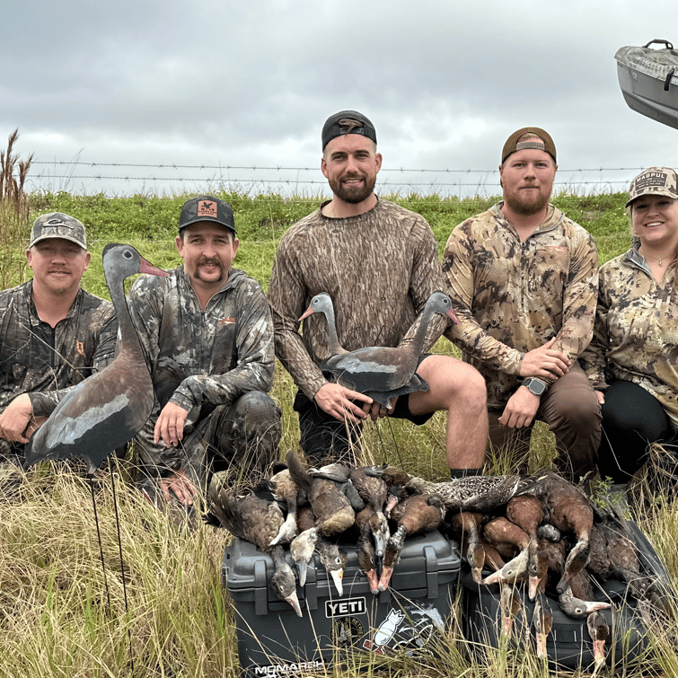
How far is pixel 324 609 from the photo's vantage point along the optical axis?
335 cm

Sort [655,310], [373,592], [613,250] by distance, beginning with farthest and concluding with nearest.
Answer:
1. [613,250]
2. [655,310]
3. [373,592]

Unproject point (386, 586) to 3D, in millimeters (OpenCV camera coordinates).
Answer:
(199, 1038, 3306)

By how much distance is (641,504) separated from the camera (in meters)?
4.53

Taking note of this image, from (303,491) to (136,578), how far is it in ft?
3.27

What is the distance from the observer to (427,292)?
538cm

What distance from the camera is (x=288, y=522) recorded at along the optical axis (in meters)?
3.45

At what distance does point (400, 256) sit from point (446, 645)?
9.09ft

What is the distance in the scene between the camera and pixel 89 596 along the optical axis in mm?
3592

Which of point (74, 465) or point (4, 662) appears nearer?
point (4, 662)

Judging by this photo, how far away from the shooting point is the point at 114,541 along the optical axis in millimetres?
4283

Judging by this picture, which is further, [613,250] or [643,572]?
[613,250]

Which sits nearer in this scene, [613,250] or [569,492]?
[569,492]

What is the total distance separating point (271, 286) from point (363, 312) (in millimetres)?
643

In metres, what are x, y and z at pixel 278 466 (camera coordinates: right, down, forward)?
(-0.34, 0.73, 4.58)

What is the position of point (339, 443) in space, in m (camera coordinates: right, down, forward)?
(0.00, 0.69, 5.26)

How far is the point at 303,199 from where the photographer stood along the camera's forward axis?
64.3 ft

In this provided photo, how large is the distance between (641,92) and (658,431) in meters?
5.17

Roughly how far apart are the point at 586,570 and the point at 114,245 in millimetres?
2525

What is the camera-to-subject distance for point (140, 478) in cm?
521

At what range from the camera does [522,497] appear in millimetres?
3782

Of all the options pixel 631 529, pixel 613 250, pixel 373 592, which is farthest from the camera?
pixel 613 250

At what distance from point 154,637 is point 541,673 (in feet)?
5.36
